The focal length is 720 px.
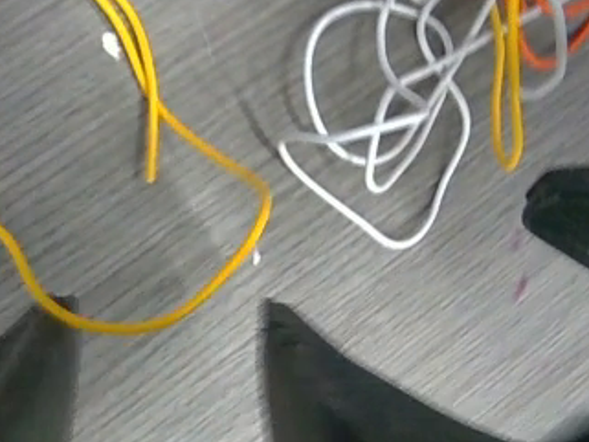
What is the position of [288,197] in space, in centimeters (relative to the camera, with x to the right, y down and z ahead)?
(-0.2, -0.6, 17.7)

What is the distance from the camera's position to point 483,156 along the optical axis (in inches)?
7.98

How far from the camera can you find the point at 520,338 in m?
0.228

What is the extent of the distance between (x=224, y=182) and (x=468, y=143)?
70 millimetres

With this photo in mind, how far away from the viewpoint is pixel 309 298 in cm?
18.7

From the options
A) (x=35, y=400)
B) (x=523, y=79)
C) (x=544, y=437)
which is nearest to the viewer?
(x=35, y=400)

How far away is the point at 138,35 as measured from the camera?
0.148 m

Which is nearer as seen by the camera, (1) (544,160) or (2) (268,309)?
(2) (268,309)

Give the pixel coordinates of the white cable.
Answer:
(307,61)

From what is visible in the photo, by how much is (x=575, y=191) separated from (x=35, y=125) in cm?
10.2

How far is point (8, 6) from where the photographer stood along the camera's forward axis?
5.35 inches

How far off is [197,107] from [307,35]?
3.1 cm

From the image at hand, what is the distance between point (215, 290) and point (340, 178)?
0.137 ft

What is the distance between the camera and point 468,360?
0.220 m

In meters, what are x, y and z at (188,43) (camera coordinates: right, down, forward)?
(-0.023, -0.039, 0.156)

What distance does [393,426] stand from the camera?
85 millimetres

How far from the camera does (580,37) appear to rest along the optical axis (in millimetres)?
206

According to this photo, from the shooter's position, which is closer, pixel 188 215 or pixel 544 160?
pixel 188 215
